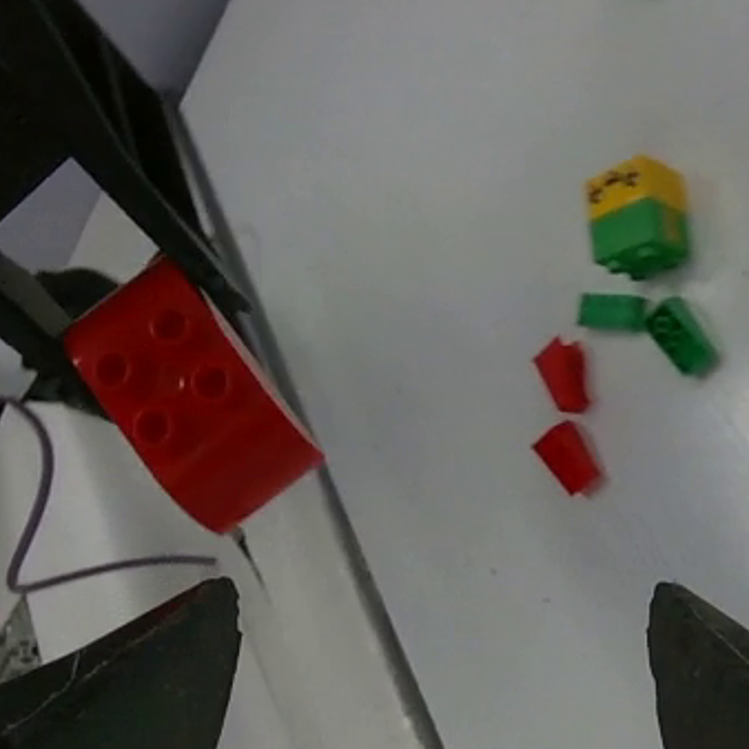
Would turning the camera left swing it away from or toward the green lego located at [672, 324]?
away from
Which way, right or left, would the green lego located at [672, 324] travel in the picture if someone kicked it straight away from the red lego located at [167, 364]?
right
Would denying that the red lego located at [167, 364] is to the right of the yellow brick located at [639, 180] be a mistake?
no
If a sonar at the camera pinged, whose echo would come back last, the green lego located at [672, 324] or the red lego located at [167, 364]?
the green lego
